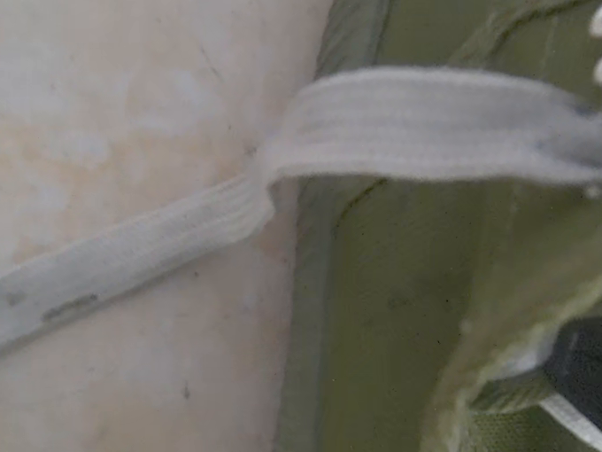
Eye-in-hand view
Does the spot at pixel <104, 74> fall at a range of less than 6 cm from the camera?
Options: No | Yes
No
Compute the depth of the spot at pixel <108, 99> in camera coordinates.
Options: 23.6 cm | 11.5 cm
11.5 cm
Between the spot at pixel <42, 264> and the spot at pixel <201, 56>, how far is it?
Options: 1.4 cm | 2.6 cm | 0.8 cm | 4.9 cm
4.9 cm
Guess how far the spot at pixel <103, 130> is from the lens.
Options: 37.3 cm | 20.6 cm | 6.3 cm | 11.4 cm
11.4 cm
